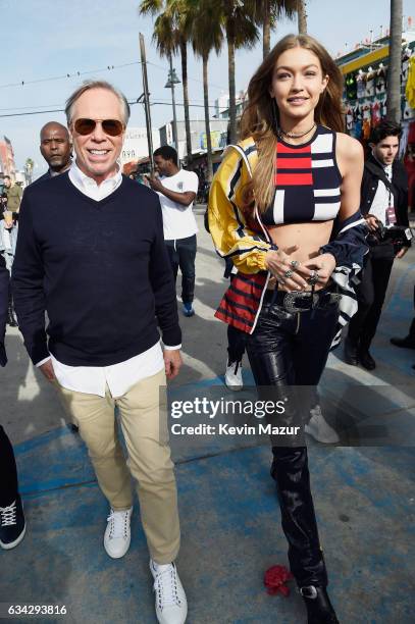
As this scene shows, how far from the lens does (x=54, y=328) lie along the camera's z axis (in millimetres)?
1819

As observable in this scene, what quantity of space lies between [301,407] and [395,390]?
1805 mm

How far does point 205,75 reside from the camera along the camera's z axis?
2541 cm

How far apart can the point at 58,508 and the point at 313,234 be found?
2.02m

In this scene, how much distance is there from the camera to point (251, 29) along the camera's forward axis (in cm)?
1916

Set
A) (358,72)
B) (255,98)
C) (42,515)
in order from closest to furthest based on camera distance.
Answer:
(255,98) → (42,515) → (358,72)

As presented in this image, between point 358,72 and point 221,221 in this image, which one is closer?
point 221,221

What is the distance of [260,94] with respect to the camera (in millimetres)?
2039

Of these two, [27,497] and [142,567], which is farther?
[27,497]

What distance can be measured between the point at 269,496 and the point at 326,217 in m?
1.55

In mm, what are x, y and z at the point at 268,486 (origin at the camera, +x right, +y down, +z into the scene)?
(354, 1011, 2533)

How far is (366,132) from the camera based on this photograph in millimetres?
13828

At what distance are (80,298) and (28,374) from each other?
9.76 ft

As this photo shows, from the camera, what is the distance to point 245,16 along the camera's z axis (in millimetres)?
18734

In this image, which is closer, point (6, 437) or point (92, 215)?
point (92, 215)

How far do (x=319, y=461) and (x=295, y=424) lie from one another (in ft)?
3.16

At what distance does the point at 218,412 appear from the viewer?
3.28 metres

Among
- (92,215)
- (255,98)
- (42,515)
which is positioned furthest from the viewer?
(42,515)

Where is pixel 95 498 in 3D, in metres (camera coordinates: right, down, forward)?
(-0.64, 1.07, 2.52)

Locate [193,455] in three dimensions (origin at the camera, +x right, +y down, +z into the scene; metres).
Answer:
(-0.09, 0.93, 2.85)

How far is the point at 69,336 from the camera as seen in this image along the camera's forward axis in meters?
1.78

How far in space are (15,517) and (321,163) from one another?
2291mm

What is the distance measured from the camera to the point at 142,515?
192 centimetres
